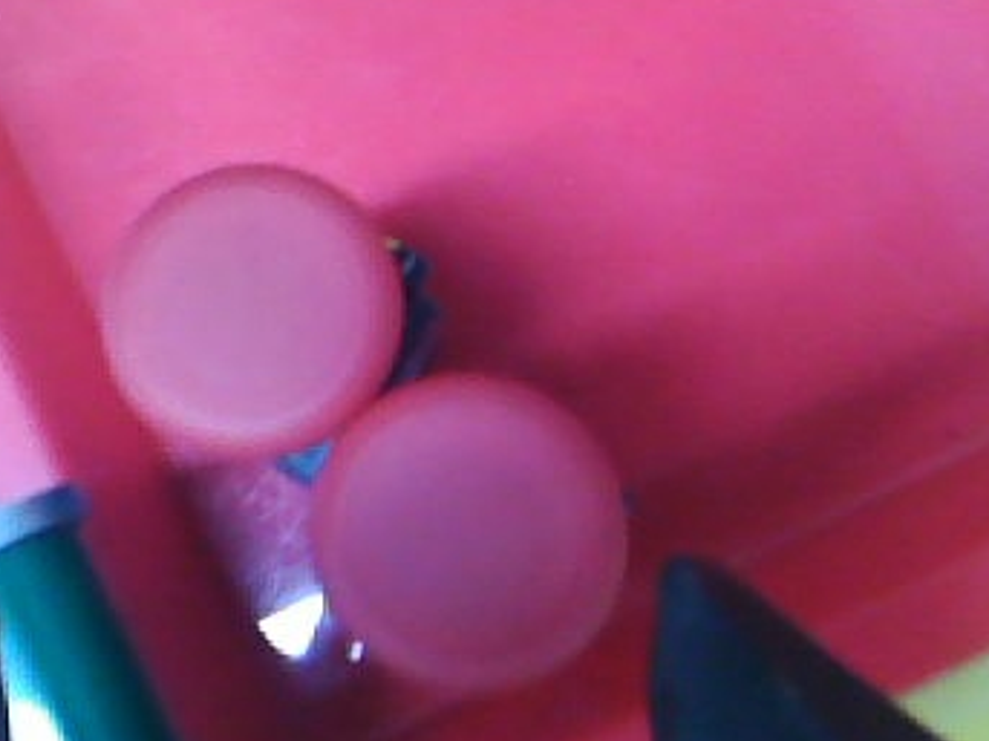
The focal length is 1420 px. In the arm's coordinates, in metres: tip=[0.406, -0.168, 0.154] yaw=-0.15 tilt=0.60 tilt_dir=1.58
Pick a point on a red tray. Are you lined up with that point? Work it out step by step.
Red tray: at (762, 1)
Where the gripper would land, going straight down: (396, 670)
Gap right in the image ≈ 0.063 m
Gap up in the image ≈ 0.112 m
Image right, in the arm's axes = (cos(yaw), sin(yaw)) = (cos(-0.15), sin(-0.15)) = (0.989, -0.149)
Image up, in the arm's axes = (-sin(yaw), cos(yaw)) = (0.149, 0.989)
Move = gap right × image right + gap up × image up = 0.063 × (0.989, -0.149) + 0.112 × (0.149, 0.989) = (0.079, 0.101) m
New position = tip + move = (0.406, -0.168) + (0.079, 0.101) = (0.485, -0.067) m
Distance to move = √(0.079² + 0.101²) = 0.128 m
Lined up (within 0.02 m)? 0.128 ≥ 0.02, so no
